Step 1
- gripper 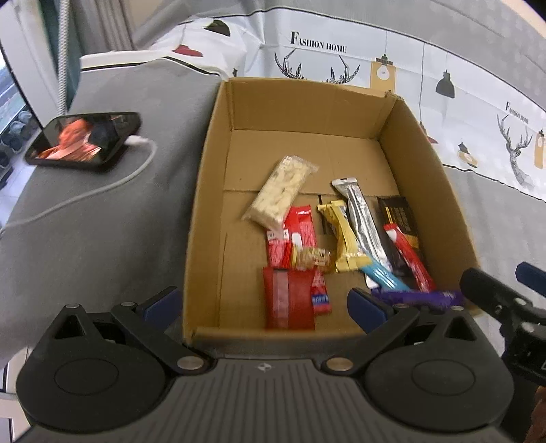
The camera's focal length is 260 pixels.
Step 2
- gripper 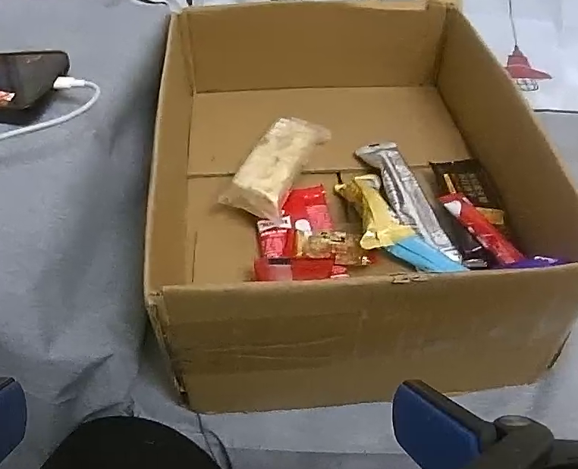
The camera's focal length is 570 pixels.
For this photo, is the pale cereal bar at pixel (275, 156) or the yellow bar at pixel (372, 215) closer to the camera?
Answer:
The yellow bar.
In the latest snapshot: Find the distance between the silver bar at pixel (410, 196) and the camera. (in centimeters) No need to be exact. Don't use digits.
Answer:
Forty-six centimetres.
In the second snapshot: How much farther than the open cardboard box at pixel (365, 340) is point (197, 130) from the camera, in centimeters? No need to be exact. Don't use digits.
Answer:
Twenty centimetres.
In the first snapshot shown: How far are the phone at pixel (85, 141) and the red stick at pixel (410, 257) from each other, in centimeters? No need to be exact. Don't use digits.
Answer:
Thirty-eight centimetres.
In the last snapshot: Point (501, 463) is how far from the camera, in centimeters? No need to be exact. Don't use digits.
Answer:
Eight centimetres.
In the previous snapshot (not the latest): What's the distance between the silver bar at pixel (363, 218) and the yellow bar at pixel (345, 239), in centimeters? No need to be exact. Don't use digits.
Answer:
Seven centimetres.
